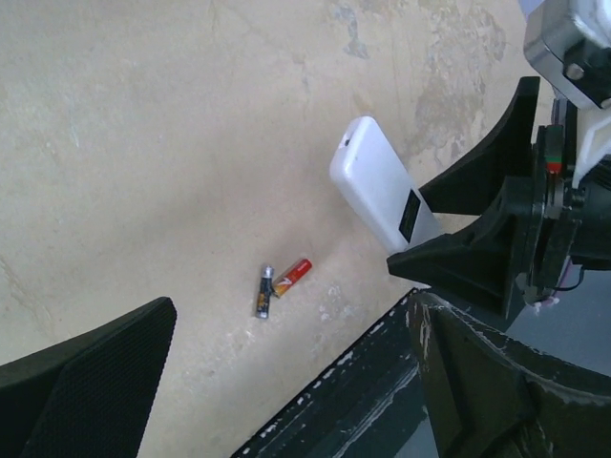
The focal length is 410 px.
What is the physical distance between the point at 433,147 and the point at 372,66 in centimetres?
11.5

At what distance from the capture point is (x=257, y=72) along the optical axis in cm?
36.6

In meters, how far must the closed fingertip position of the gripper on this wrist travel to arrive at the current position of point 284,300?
0.21

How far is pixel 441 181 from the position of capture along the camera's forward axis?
0.937ft

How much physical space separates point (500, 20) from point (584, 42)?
512 mm

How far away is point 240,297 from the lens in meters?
0.34

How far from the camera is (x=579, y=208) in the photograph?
0.581ft

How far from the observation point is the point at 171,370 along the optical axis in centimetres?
30.2

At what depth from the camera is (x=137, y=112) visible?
311 millimetres

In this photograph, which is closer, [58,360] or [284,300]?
[58,360]

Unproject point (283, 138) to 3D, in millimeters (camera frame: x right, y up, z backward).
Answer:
(-20, 81, -372)

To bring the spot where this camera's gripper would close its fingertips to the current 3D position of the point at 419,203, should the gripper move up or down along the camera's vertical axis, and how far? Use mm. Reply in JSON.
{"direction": "up", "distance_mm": 44}

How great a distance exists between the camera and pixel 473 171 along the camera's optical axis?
10.55 inches

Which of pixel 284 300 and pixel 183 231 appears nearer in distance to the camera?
pixel 183 231

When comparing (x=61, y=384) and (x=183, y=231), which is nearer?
(x=61, y=384)

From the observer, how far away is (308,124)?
387 millimetres

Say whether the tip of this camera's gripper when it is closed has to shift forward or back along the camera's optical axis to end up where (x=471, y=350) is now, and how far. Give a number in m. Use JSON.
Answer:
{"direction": "back", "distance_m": 0.055}

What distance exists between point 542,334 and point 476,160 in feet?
1.25

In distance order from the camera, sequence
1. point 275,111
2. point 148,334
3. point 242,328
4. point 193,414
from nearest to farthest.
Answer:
1. point 148,334
2. point 193,414
3. point 242,328
4. point 275,111

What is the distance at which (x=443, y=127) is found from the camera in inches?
19.03

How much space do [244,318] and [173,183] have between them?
12.0 cm

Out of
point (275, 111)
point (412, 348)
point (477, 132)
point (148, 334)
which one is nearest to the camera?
point (148, 334)

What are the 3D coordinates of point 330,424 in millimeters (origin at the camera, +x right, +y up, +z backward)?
(23, -172, -359)

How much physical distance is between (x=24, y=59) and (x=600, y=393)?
34.9cm

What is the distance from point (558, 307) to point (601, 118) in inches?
18.79

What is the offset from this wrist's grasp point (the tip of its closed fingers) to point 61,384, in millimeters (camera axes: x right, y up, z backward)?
(-44, -4, 68)

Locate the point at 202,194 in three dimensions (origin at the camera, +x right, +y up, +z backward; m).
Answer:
(-0.081, 0.028, -0.329)
